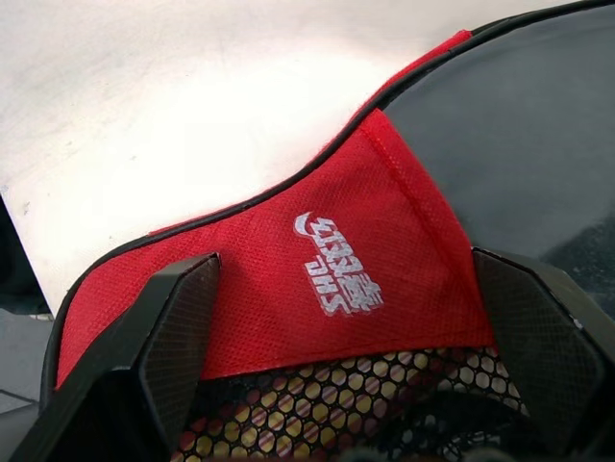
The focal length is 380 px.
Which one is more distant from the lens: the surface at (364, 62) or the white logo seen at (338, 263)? The more distant is the surface at (364, 62).
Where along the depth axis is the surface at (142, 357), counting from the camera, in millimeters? I'd say 61 mm.
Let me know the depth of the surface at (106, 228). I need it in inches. 5.3 in.
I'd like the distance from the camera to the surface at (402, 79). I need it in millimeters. About 131 mm.
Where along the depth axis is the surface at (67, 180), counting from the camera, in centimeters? 14.7 cm, roughly.
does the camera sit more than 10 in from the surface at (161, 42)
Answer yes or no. no
